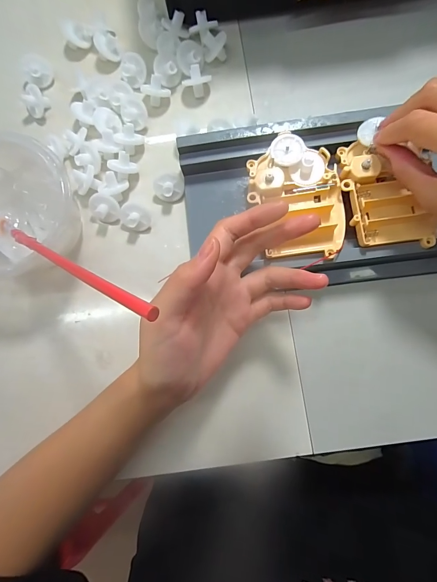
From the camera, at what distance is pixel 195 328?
194 millimetres

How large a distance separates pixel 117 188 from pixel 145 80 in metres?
0.115

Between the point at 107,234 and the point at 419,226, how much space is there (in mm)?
270

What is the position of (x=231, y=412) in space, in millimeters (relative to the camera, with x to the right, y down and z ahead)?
(11, 106, 275)

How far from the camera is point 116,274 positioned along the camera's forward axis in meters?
0.298

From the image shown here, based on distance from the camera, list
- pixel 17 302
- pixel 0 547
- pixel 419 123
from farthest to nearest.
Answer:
pixel 17 302 → pixel 0 547 → pixel 419 123

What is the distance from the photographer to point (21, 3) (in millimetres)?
333

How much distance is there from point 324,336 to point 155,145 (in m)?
0.241

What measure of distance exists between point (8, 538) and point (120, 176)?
0.293 m

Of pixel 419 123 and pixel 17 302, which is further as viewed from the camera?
pixel 17 302

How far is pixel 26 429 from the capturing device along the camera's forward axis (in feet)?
0.950

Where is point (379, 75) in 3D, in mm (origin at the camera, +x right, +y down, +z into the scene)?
(151, -201, 294)

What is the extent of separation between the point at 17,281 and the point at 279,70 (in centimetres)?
32.7

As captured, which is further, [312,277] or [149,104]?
[149,104]

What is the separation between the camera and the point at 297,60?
313 mm

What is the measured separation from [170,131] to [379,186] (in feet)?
0.654

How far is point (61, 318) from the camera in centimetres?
29.8

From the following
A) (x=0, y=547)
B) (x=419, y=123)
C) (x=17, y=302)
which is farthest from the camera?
(x=17, y=302)

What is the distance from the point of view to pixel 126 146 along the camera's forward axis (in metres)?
0.300

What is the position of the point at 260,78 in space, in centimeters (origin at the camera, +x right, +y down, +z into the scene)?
(4.1, -21.1, 31.2)

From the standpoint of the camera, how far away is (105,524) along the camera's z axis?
628 millimetres

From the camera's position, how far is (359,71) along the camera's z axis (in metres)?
0.301
